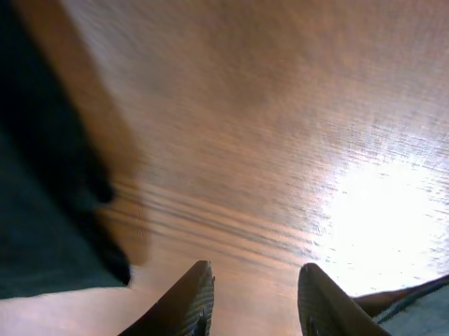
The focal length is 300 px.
[request] Quick one: is the garment located at (x=37, y=248) leftward of the tool tip? True or false?
[reply] true
[request] How far is the garment located at (x=37, y=248) beyond where the jaws currently end, along the gripper axis?
[reply] 9.1 centimeters
